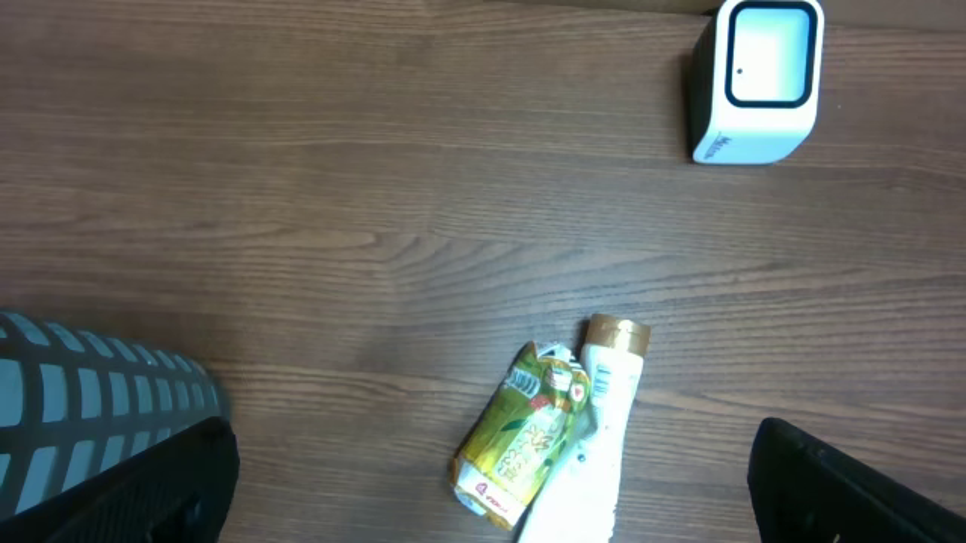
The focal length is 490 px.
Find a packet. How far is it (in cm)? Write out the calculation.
Pixel: (507, 454)
Opposite edges: (474, 510), (570, 353)
Apparent size = √((570 − 474)² + (510 − 353)²) = 184 px
Actual size ≈ 13.6 cm
Distance from the camera = focal length × actual size ÷ apparent size = 490 × 13.6 ÷ 184 = 36.2 cm
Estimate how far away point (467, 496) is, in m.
0.358
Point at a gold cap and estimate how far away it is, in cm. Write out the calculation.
Pixel: (615, 332)
Opposite edges: (589, 327), (648, 341)
Apparent size = √((648 − 589)² + (341 − 327)²) = 61 px
Actual size ≈ 4.7 cm
Distance from the camera = focal length × actual size ÷ apparent size = 490 × 4.7 ÷ 61 = 37.8 cm
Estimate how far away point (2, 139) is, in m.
0.456
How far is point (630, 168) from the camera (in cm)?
45.8
